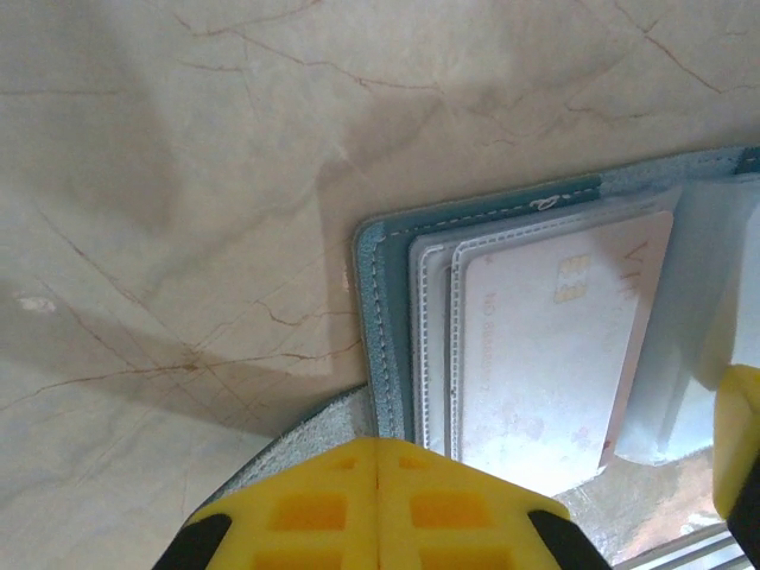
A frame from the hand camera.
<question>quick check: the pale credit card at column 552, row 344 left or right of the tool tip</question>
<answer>right</answer>
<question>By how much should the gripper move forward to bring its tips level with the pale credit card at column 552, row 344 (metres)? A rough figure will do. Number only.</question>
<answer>0.03</answer>
